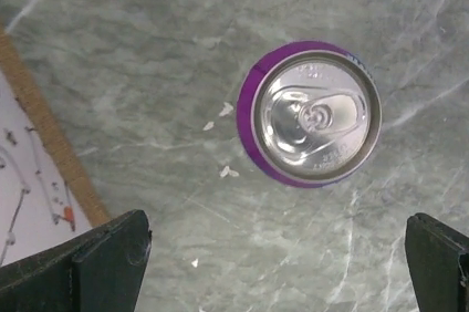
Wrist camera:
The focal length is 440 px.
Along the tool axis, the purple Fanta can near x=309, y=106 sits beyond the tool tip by 50 millimeters.
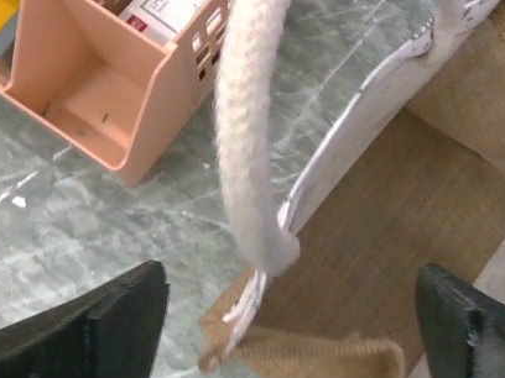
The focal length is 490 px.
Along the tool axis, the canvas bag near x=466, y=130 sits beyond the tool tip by 142 millimeters.
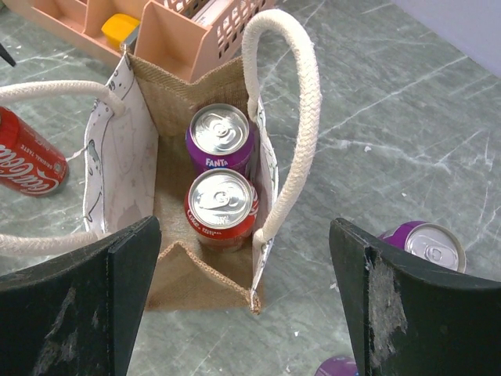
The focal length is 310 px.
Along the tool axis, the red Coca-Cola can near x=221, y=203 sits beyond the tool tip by 71 millimeters.
